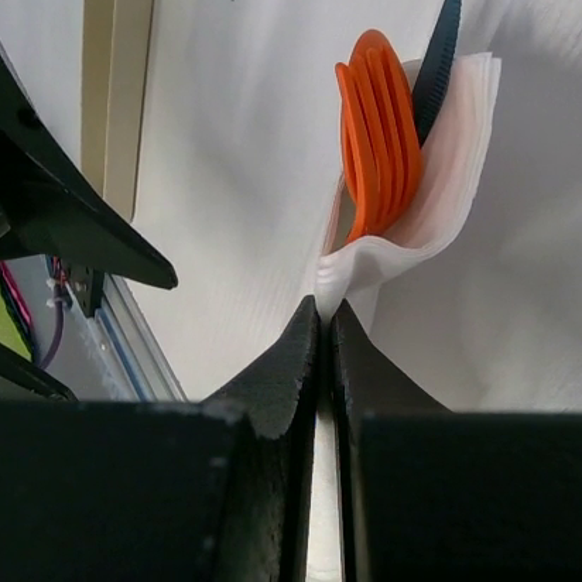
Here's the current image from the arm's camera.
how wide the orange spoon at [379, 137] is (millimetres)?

18 mm

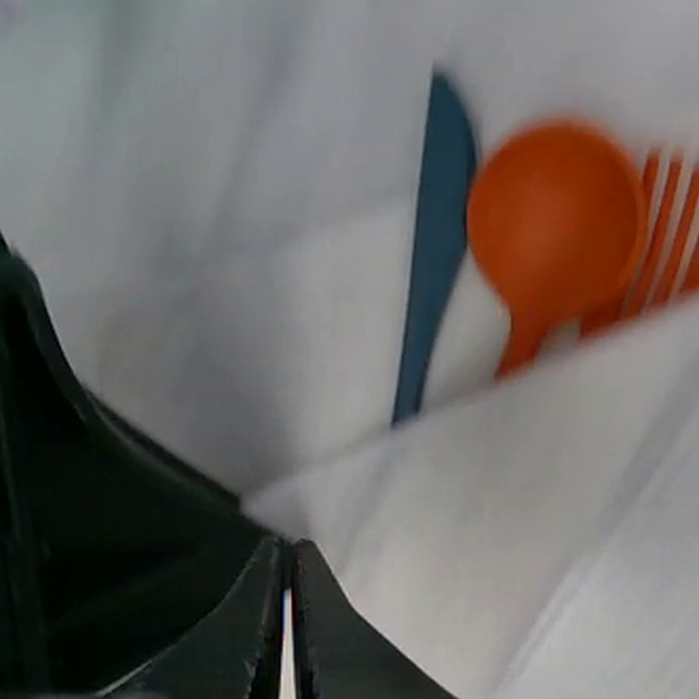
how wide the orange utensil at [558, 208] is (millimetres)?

39 mm

